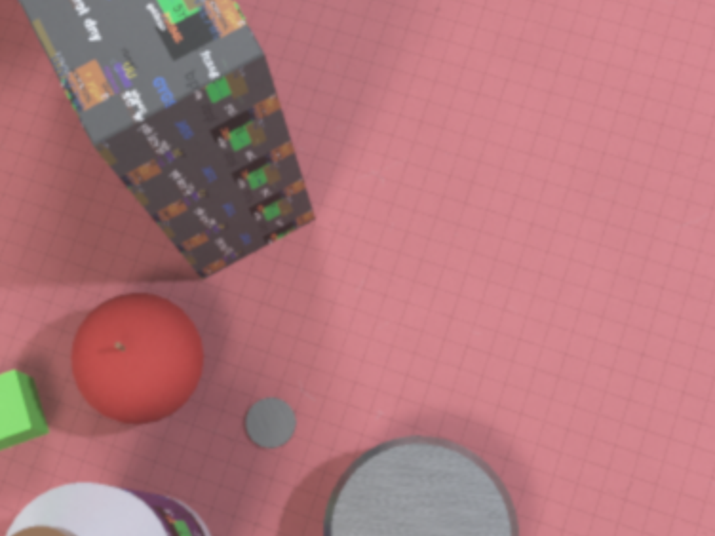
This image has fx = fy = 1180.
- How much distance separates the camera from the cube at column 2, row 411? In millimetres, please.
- 537 mm
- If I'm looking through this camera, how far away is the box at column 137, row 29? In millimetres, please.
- 384 mm
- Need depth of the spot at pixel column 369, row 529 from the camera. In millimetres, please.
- 512 mm
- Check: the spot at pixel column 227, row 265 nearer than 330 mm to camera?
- no
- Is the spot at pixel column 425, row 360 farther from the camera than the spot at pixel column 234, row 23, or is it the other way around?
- the spot at pixel column 425, row 360
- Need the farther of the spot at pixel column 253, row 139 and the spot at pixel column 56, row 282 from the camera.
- the spot at pixel column 56, row 282
